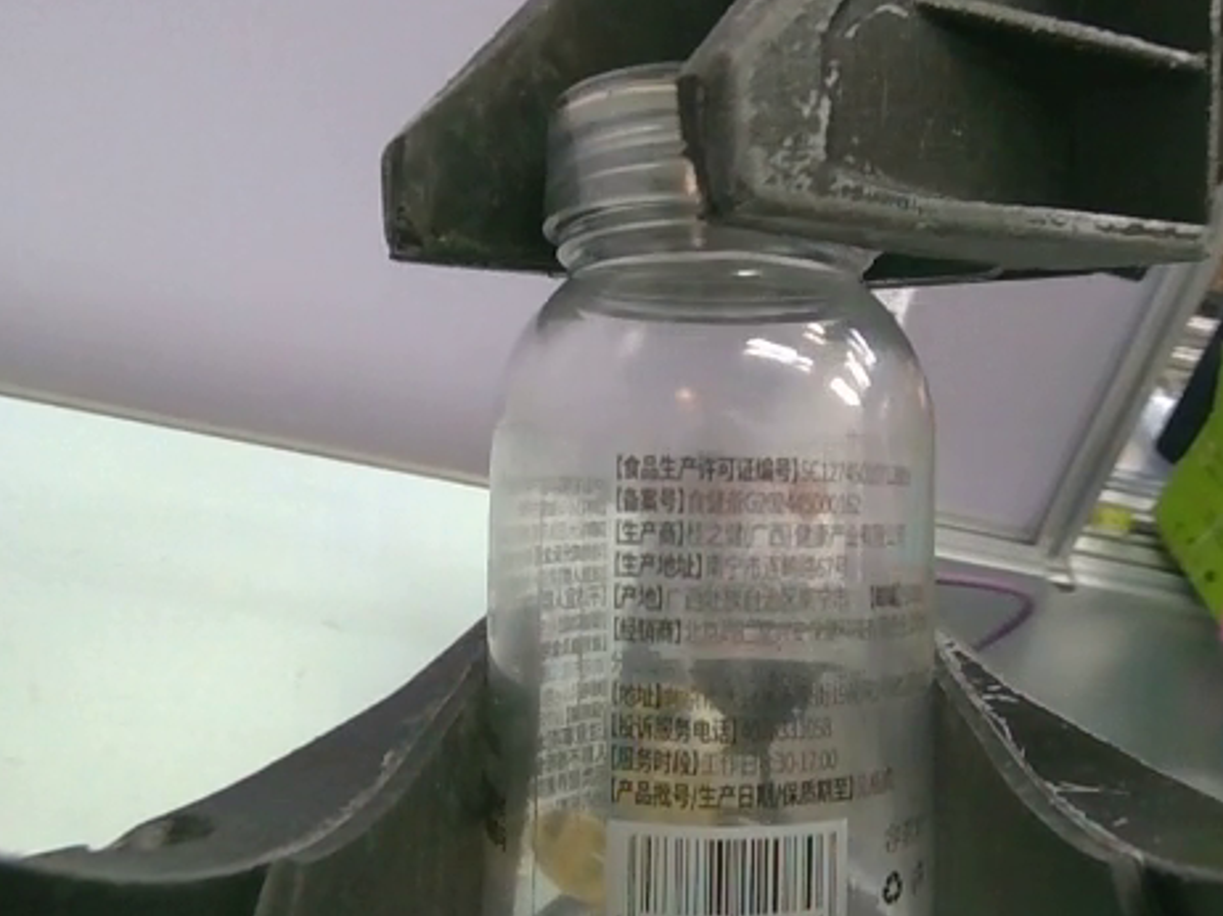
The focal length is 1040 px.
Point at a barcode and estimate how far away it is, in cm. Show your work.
Position in the image: (755, 882)
Endpoints: (607, 884), (845, 884)
Size in the image = 845 − 607 = 238 px
Physical size ≈ 2.3 cm
Distance from the camera = focal length × physical size / size in the image = 1040 × 2.3 / 238 = 10.1 cm
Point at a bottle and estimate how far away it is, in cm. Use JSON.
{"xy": [713, 464], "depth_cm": 10.4}
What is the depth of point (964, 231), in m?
0.109
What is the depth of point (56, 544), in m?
0.642
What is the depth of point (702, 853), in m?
0.098
